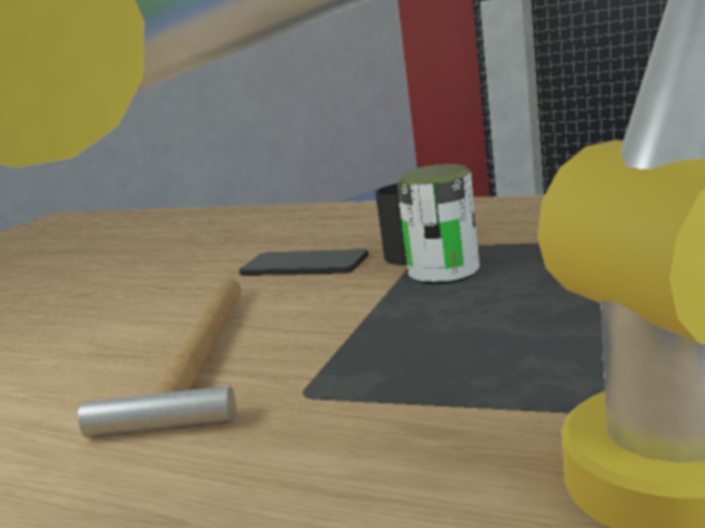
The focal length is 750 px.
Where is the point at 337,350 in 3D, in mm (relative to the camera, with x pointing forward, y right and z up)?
(645, -13, -74)

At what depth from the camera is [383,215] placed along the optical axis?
2.763 feet

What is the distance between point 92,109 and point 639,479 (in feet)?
0.97

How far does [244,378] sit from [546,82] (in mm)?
2461

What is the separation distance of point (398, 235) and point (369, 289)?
0.08 m

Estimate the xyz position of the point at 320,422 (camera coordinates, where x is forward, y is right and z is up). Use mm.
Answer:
(531, -23, -112)

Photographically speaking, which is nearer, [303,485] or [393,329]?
[303,485]

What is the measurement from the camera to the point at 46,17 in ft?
0.82

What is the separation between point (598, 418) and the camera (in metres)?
0.42

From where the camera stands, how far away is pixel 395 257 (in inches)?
33.37

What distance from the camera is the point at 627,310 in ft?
1.19

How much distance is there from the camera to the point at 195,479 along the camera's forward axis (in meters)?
0.48

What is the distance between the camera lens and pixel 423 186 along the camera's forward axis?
73.6 cm

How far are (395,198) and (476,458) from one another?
1.341 ft

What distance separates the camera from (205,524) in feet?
1.43
